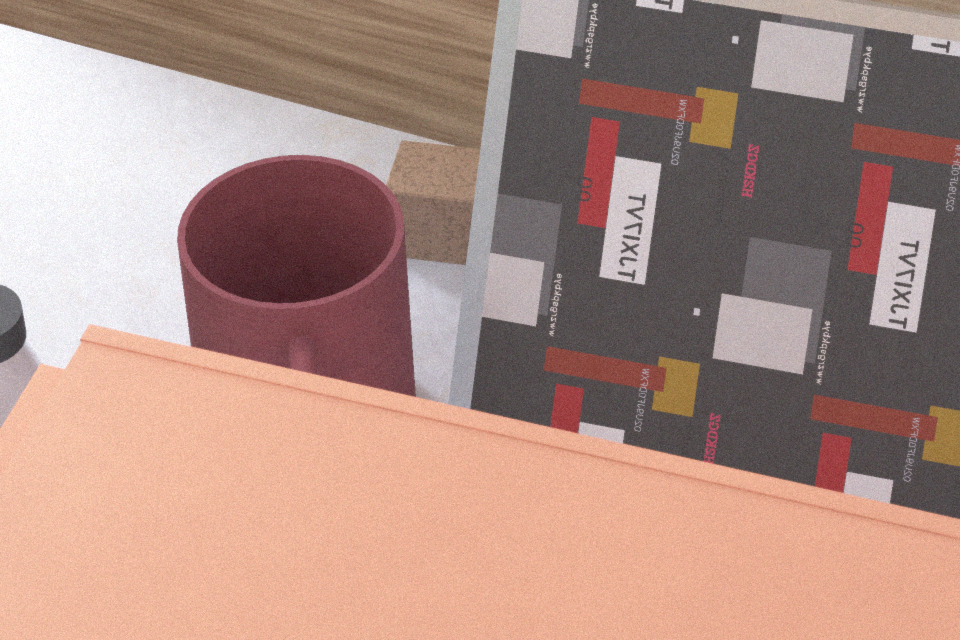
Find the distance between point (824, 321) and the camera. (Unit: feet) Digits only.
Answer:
4
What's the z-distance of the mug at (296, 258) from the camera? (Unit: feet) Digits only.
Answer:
4
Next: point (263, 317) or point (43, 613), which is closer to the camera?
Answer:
point (43, 613)
